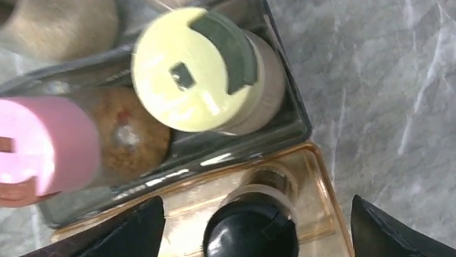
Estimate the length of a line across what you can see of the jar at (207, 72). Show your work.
Real span: about 4.4 cm
Opposite edges: (204, 129), (212, 11)
Apparent span = sqrt((212 - 204)^2 + (129 - 11)^2) = 118 px
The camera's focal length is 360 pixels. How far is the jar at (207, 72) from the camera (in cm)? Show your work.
Distance from the camera = focal length * real span / apparent span = 360 * 4.4 / 118 = 13.4 cm
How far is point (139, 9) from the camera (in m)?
0.24
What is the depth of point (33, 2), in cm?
17.5
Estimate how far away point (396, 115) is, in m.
0.24
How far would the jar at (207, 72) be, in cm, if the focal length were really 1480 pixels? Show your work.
Distance from the camera = focal length * real span / apparent span = 1480 * 4.4 / 118 = 55.2 cm
